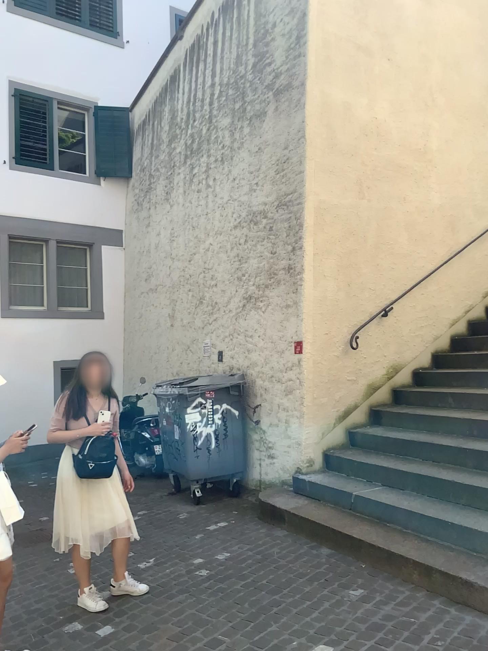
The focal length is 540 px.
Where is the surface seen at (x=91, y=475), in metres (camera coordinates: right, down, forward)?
(-1.01, 1.00, 3.58)

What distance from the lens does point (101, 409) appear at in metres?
3.57

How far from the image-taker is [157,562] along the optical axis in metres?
4.06

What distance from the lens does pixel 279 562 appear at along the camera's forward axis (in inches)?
151

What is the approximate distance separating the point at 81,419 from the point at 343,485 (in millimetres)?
2275

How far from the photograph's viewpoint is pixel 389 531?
380 centimetres

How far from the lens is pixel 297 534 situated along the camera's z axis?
4332mm

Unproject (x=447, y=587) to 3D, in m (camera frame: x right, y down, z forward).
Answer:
(1.18, 1.54, 3.16)

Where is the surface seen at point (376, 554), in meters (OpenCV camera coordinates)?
(0.90, 1.59, 3.74)

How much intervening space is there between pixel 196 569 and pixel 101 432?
1.22 meters

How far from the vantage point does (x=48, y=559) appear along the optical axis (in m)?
4.42

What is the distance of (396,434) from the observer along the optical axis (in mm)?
4918

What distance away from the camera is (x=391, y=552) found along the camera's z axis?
11.7 feet

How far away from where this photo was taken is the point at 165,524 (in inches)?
196
